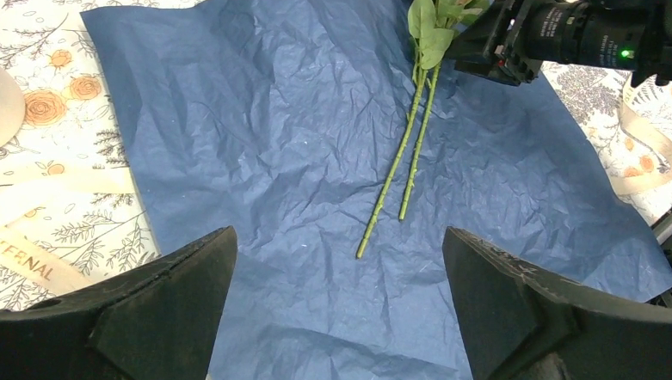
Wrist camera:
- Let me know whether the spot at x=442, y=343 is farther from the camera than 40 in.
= no
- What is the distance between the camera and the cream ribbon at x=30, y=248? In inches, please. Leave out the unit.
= 12.6
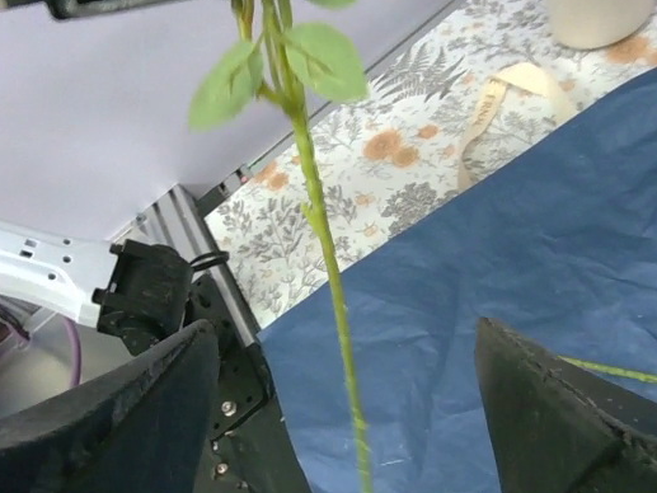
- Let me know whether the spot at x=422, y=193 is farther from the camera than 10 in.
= yes
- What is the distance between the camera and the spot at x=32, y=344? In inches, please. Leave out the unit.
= 29.6
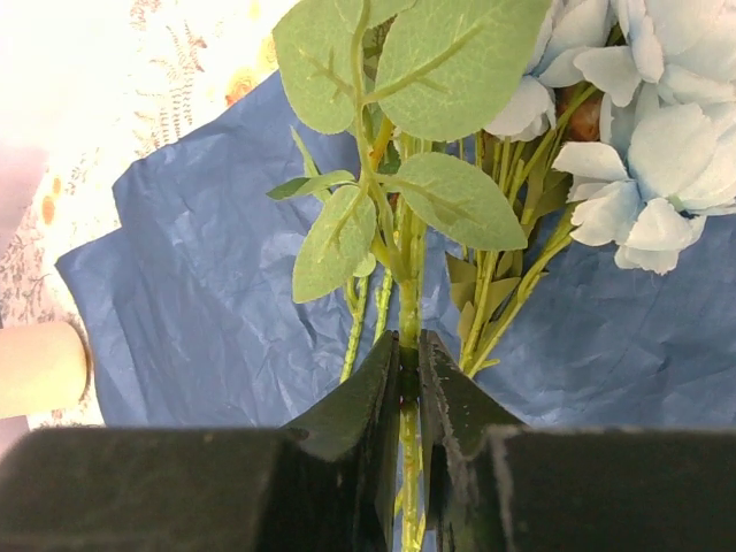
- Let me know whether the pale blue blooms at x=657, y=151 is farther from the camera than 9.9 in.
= no
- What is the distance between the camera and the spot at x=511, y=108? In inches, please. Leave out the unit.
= 6.8
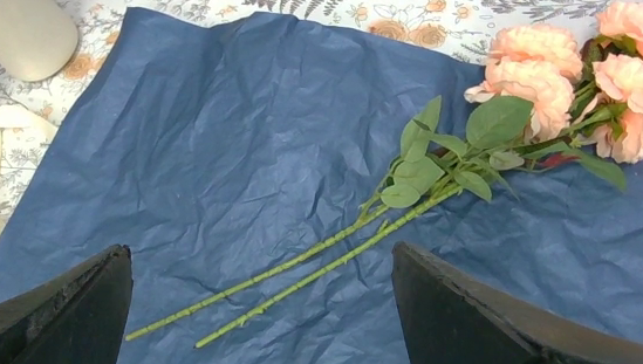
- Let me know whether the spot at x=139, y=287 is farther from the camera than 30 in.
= no
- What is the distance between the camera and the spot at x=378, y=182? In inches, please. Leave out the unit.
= 16.9
